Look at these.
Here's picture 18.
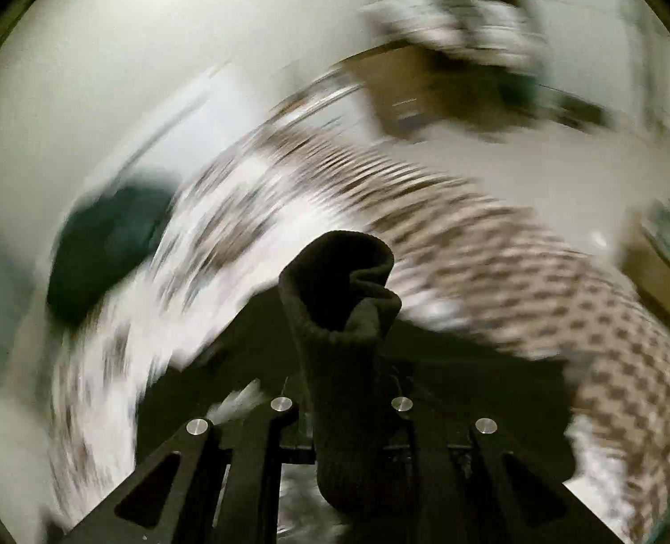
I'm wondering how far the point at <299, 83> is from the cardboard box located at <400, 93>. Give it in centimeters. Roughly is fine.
Estimated: 58 centimeters.

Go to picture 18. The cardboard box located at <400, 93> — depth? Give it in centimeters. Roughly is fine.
117 centimeters from the camera.

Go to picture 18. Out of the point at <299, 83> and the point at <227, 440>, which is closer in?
The point at <227, 440>.

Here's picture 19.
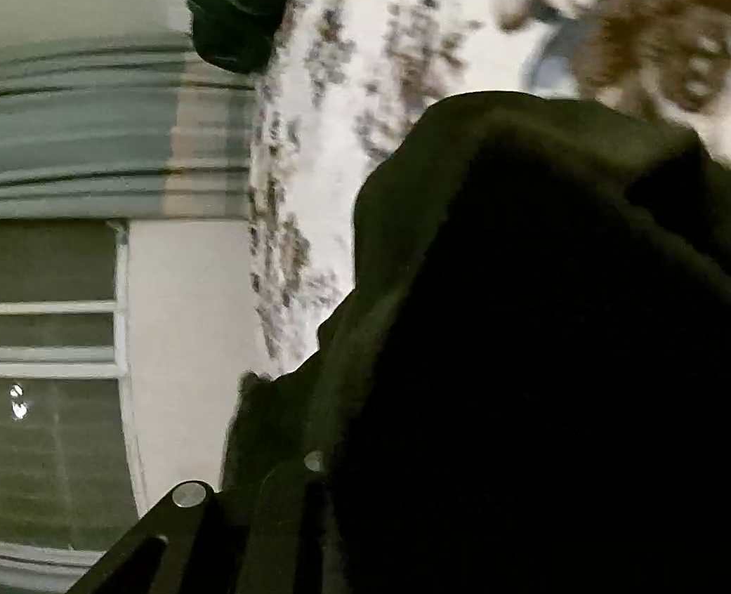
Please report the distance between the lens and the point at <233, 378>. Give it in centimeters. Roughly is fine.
The point at <233, 378> sits about 152 centimeters away.

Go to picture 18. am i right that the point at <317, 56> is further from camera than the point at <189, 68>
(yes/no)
Yes

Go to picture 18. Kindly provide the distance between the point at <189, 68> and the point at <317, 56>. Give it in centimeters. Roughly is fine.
About 74 centimeters, straight-line.

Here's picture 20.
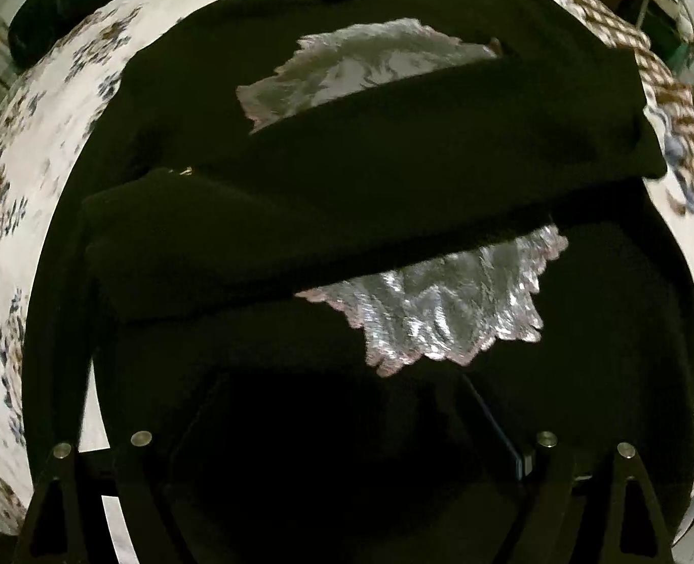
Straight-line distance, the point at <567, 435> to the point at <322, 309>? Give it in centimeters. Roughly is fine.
Looks like 11 centimeters.

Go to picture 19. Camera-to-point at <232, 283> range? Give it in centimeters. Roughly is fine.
Looks like 161 centimeters.

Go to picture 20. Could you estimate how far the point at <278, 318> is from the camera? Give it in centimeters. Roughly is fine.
Roughly 12 centimeters.

